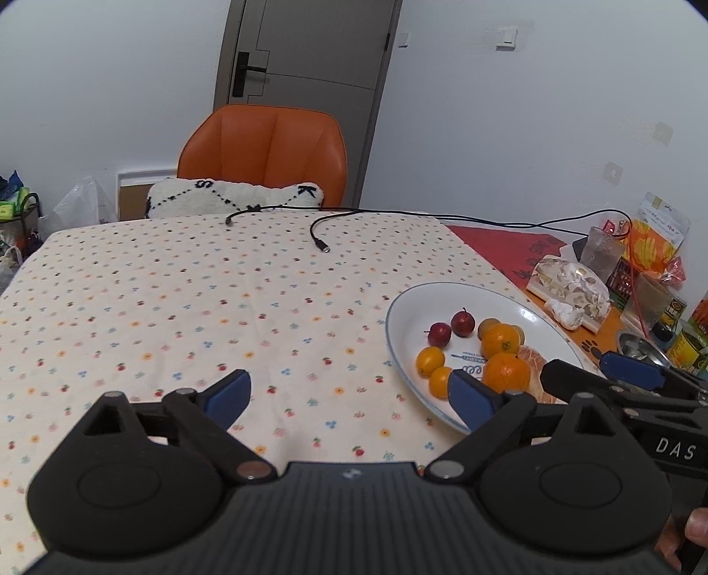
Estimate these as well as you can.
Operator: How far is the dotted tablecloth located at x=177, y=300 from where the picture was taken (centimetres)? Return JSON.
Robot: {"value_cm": 30.0}
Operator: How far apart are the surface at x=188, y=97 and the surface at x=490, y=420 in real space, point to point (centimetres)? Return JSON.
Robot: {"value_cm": 172.6}
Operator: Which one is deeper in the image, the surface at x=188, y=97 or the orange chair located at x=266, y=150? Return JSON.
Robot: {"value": "surface at x=188, y=97"}
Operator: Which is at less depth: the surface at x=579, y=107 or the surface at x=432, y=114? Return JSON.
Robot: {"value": "surface at x=579, y=107"}
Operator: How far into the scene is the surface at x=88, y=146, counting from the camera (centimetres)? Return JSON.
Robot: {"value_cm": 110.8}
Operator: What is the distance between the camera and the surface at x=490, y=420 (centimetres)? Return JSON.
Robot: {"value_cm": 7.9}
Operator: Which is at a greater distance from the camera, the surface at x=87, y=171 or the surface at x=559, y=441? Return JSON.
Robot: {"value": "surface at x=87, y=171"}
